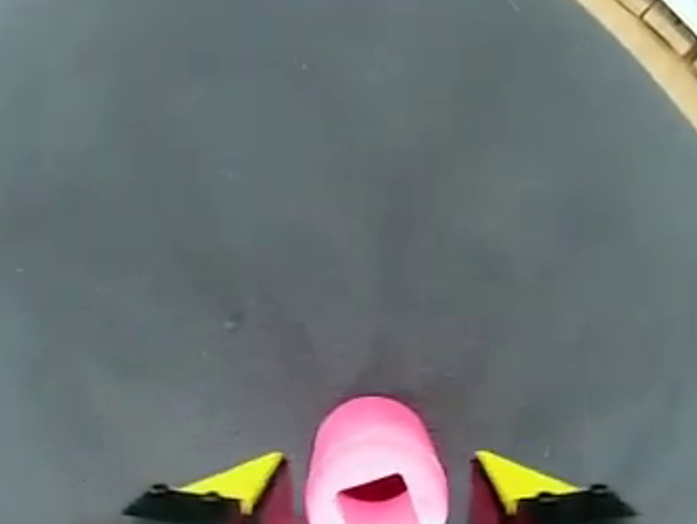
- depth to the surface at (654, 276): 0.14 meters
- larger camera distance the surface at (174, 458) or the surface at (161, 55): The surface at (161, 55)
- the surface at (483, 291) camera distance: 0.14 meters
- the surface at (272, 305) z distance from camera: 0.15 meters
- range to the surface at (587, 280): 0.14 meters
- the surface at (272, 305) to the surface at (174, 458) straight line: 0.07 meters
